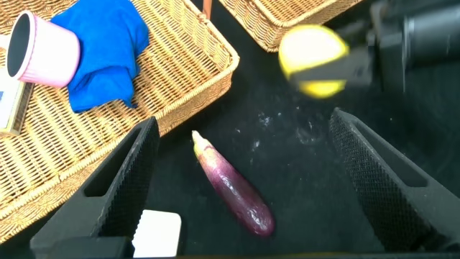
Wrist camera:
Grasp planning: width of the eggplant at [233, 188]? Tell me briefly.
Probably around 3.8cm.

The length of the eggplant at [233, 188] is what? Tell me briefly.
I'd guess 17.1cm.

